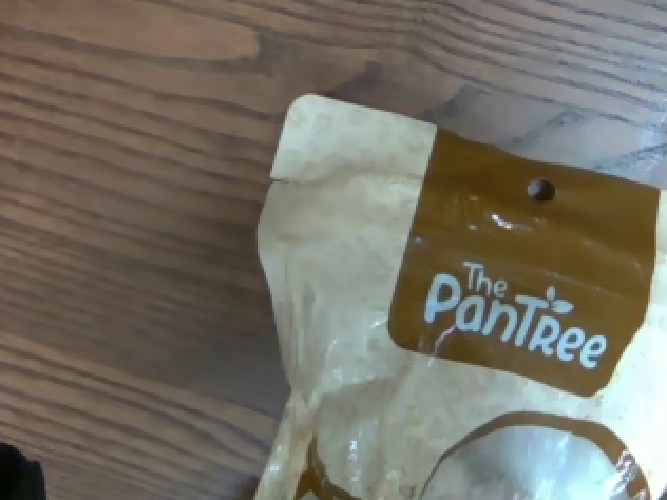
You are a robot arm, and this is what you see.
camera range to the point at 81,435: 25 cm
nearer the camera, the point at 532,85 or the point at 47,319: the point at 532,85
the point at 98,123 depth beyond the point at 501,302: 5 cm
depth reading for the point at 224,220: 23 cm
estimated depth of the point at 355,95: 21 cm
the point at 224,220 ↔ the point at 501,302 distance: 10 cm
